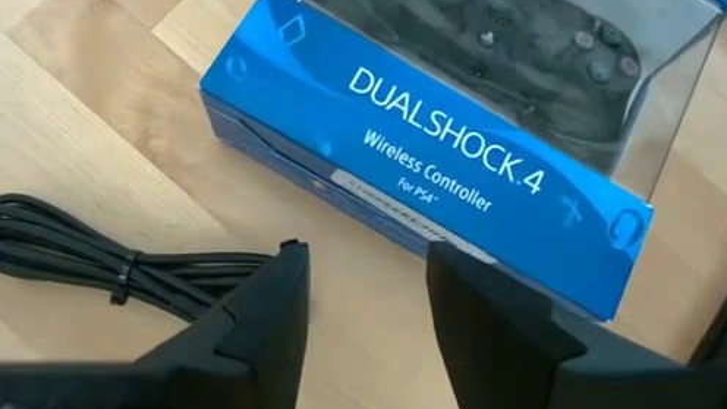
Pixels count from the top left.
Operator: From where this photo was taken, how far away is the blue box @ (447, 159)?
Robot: The blue box @ (447, 159) is at a depth of 17.5cm.
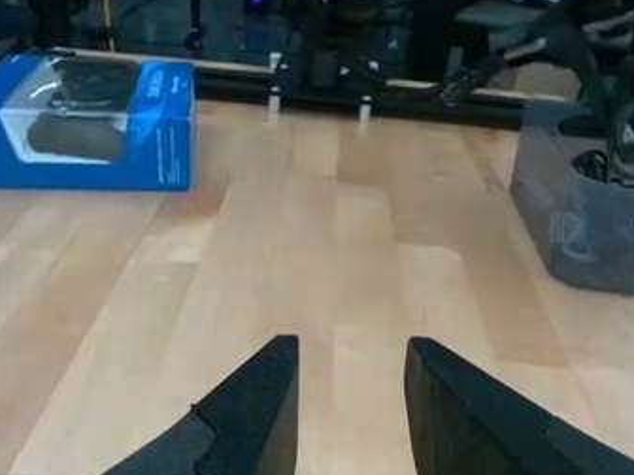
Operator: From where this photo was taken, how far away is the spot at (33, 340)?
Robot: The spot at (33, 340) is at a depth of 33.9cm.
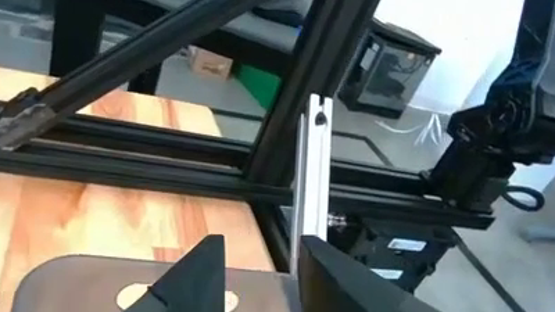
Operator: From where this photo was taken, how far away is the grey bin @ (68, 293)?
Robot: The grey bin @ (68, 293) is at a depth of 15.8cm.
